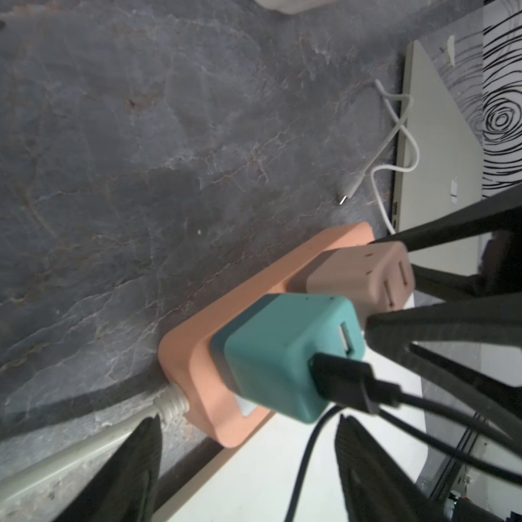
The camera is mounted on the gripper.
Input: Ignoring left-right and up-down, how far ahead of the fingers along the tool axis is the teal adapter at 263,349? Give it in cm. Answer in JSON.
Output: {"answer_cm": 0.9}
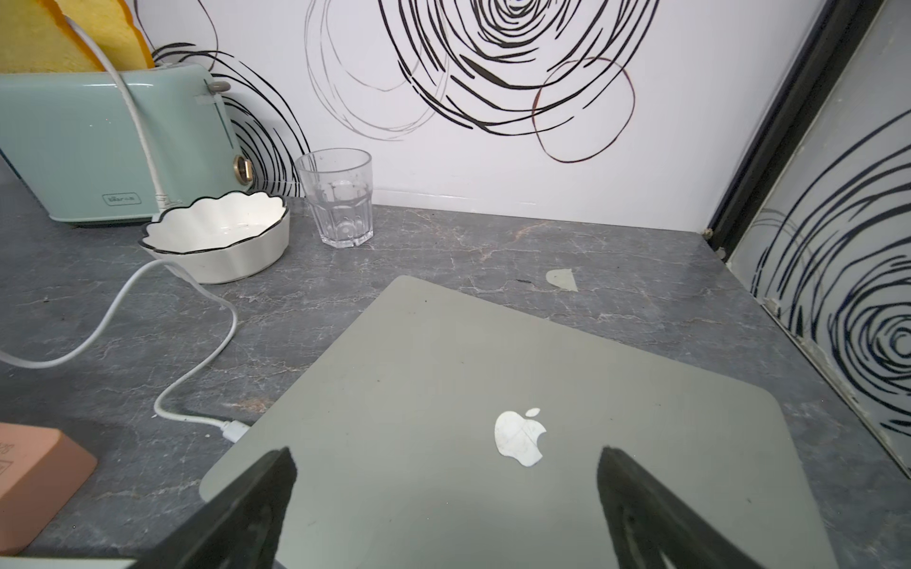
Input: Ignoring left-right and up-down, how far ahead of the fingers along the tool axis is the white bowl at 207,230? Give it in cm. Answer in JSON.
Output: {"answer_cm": 31.4}
